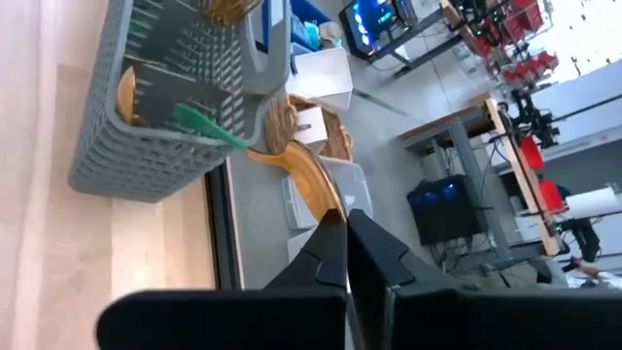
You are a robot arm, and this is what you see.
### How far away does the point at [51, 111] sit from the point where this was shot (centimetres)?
28.4 cm, roughly.

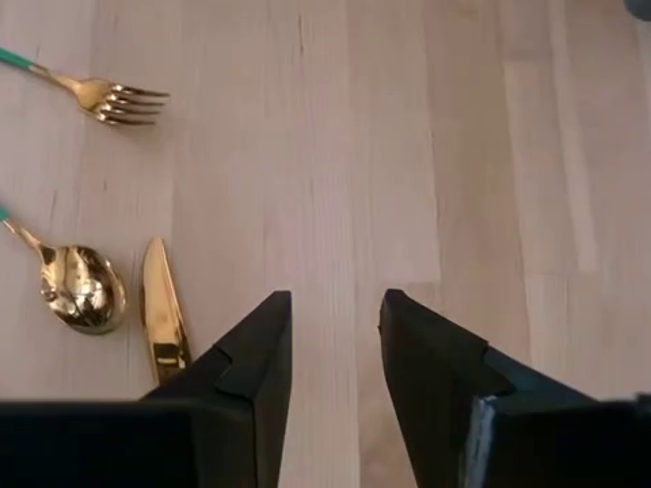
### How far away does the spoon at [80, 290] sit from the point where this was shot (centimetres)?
18.8 cm, roughly.

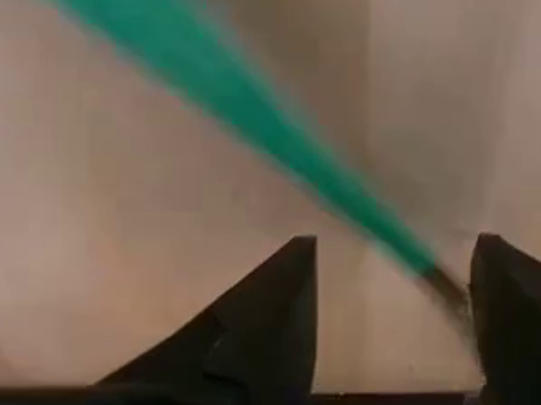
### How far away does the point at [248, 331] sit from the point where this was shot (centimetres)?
6.9 cm, roughly.

